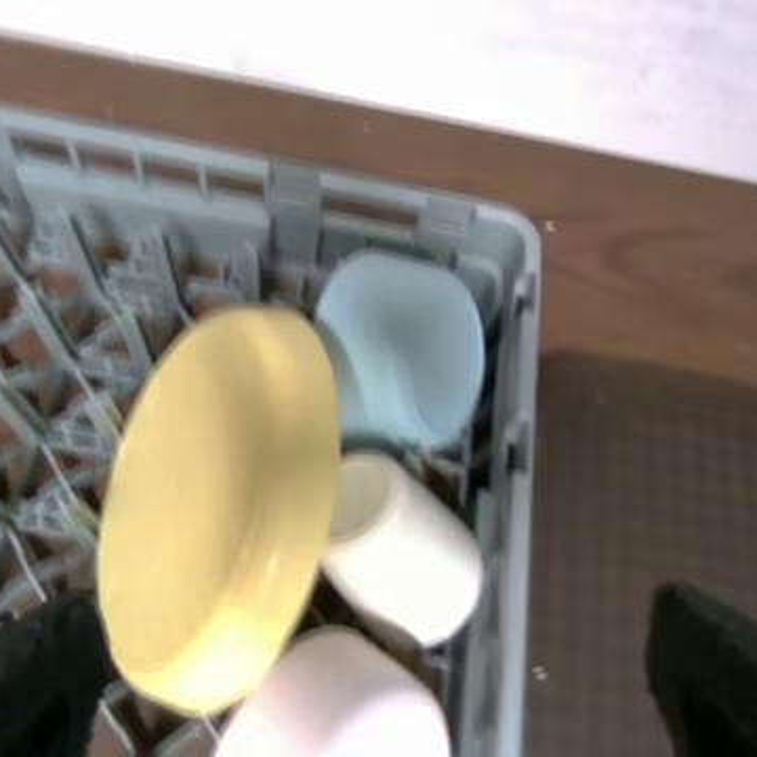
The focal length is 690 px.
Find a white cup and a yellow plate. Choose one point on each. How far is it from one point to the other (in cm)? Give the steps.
White cup: at (402, 549), depth ≈ 31.0 cm
Yellow plate: at (226, 472), depth ≈ 27.0 cm
Difference across the image ≈ 8.2 cm
Depth difference = 31.0 − 27.0 = 4.0 cm
Distance = √(difference across the image² + depth difference²) = √(8.2² + 4.0²) = 9.1 cm
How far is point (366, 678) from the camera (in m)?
0.282
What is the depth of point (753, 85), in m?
0.504
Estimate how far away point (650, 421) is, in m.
0.469
